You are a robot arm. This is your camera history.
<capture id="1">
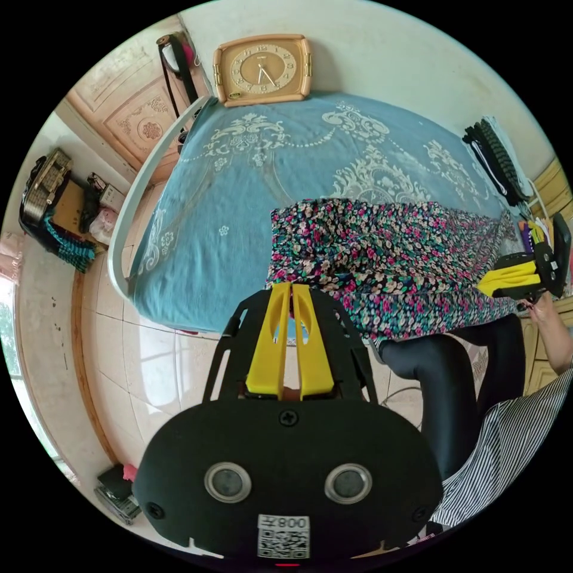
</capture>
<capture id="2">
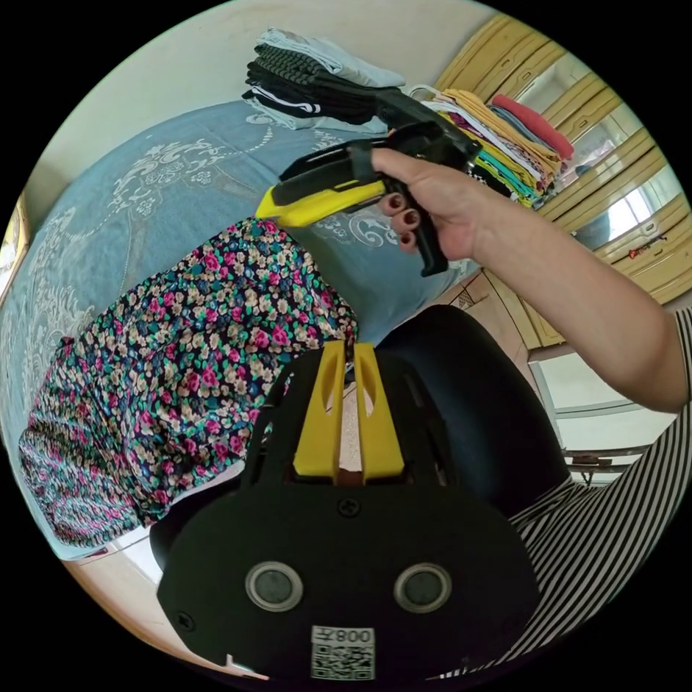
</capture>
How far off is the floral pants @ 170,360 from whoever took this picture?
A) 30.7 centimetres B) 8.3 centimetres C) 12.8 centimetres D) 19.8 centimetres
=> D
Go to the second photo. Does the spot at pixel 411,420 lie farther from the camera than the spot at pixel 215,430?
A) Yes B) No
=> B
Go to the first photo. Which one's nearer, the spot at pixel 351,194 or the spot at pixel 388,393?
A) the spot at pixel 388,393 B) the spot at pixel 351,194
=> B
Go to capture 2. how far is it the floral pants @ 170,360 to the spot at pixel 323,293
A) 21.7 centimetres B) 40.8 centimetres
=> A
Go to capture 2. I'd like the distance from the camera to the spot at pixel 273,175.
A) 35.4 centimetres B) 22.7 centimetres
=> A
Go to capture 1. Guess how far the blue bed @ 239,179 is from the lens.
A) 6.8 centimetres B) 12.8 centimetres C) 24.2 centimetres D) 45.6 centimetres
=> D
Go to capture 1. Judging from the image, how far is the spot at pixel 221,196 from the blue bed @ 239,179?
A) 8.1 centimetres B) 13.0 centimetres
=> A
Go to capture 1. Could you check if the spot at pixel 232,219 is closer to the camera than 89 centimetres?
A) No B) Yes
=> B
